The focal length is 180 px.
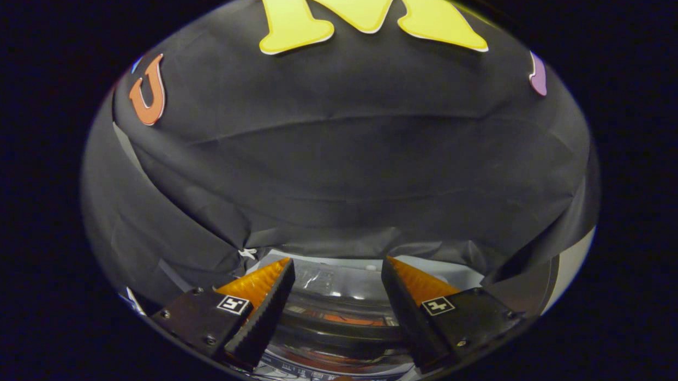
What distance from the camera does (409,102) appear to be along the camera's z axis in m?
0.236

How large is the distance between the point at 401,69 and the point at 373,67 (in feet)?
0.137

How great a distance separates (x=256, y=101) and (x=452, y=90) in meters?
0.348

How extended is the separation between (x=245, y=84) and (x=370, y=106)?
23.4cm

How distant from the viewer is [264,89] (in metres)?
0.239

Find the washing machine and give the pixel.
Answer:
(329, 280)

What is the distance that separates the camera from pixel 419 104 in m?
0.234

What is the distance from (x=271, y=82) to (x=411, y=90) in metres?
0.231

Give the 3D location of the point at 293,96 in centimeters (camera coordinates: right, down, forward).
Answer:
(-7.9, -18.6, 25.5)

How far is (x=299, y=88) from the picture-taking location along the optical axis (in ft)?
0.783

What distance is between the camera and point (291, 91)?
0.245 m

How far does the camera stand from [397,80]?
204 millimetres

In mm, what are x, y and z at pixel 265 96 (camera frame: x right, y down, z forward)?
(-134, -197, 256)

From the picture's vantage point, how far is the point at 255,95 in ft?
0.829

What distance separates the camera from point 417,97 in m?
0.224
